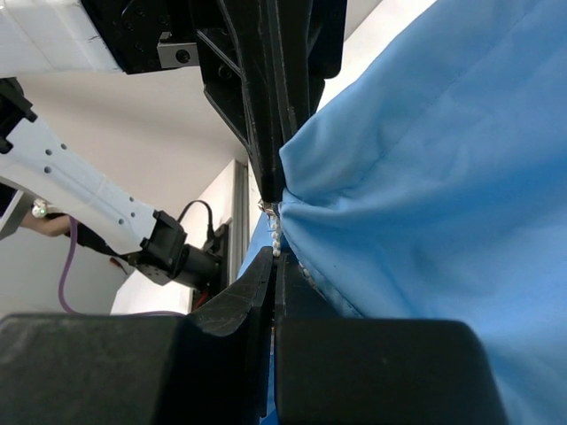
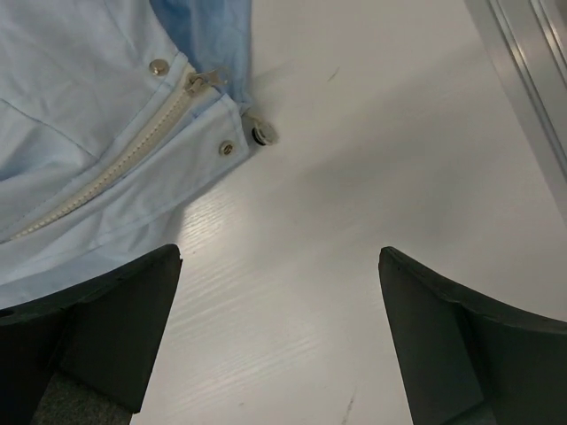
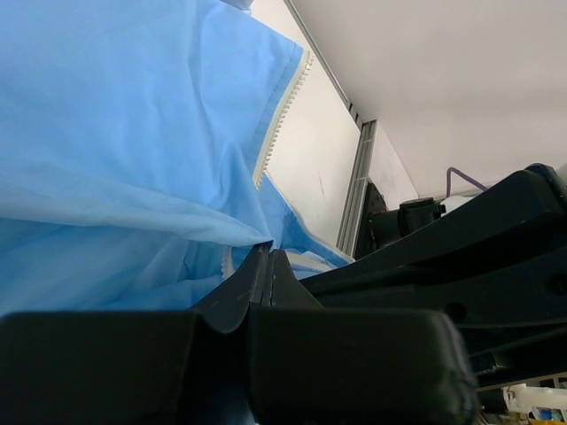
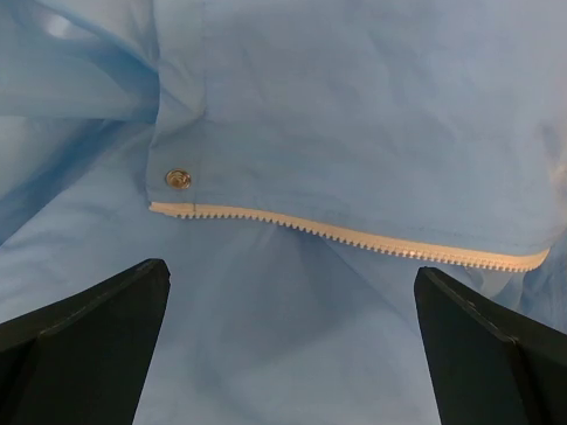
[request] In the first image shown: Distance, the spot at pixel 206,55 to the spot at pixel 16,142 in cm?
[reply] 31.0
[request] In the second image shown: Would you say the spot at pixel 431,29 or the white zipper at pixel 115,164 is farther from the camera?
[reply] spot at pixel 431,29
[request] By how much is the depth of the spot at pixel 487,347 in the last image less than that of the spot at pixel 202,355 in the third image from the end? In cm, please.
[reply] 18.9
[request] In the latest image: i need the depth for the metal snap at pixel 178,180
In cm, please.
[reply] 20.8
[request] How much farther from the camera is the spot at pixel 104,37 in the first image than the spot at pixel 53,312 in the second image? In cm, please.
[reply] 14.2
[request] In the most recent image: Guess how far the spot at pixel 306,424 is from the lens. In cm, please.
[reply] 22.1
